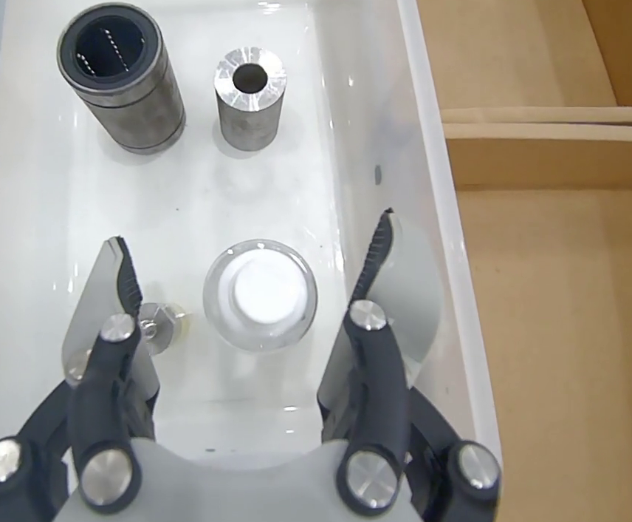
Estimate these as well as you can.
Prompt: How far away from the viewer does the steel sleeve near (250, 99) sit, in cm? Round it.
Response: 17 centimetres

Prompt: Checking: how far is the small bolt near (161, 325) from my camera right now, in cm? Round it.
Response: 16 centimetres

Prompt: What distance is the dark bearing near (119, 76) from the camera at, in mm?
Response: 144 millimetres

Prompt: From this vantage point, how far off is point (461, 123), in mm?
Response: 173 millimetres

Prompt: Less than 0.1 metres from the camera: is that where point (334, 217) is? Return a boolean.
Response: False

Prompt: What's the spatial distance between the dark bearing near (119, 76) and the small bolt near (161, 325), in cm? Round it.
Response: 12 centimetres

